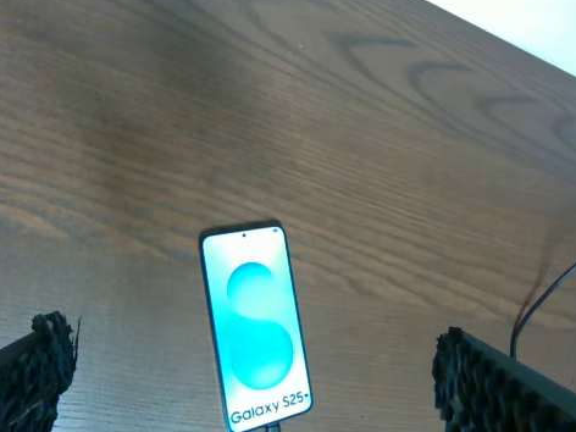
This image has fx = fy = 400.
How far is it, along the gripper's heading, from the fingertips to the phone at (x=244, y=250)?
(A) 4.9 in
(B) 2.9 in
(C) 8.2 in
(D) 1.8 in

(C) 8.2 in

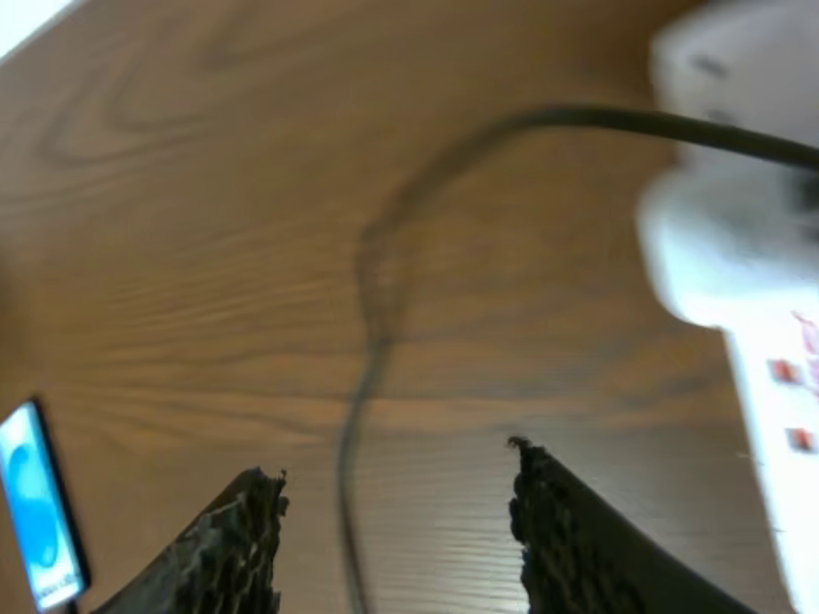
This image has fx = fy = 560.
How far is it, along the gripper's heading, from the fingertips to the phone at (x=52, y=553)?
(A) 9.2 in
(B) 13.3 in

(A) 9.2 in

